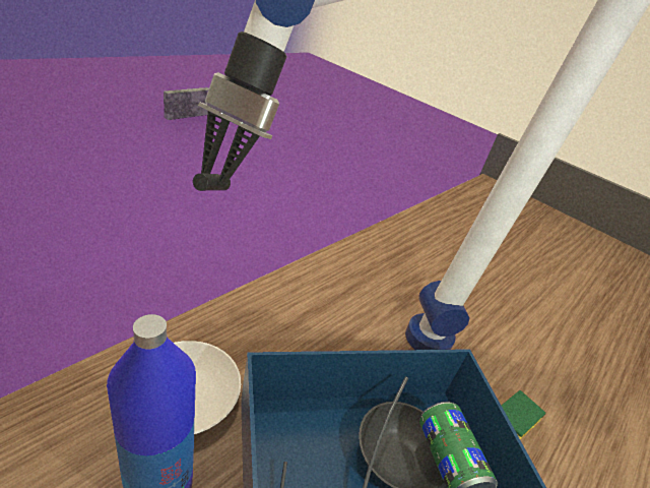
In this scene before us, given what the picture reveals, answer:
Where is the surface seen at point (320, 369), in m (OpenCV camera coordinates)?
(-0.007, 0.202, 0.697)

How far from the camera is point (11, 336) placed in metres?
1.571

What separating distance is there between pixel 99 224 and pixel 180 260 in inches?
19.37

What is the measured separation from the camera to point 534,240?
4.476 feet

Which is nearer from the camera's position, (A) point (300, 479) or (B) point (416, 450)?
(A) point (300, 479)

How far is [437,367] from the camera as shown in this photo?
0.751 meters

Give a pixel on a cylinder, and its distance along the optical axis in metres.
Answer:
(208, 182), 0.603 metres

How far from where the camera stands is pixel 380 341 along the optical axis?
2.905 ft

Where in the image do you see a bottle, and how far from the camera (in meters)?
[153,409], 0.426 meters

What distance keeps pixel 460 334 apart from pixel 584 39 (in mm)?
603

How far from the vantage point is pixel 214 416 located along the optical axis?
0.669m

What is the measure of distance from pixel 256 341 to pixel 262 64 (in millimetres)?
496

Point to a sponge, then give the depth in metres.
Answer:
(522, 413), 0.769 metres

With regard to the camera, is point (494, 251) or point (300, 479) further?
point (494, 251)

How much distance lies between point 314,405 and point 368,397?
0.330 feet

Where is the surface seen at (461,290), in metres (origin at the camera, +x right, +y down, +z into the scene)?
(0.251, 0.085, 0.794)

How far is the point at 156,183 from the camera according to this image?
2.594 m

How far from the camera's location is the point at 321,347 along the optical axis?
2.763 feet

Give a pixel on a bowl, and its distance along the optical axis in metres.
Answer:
(398,447), 0.694 metres

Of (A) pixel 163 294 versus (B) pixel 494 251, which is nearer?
(B) pixel 494 251

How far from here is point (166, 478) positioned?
1.666ft
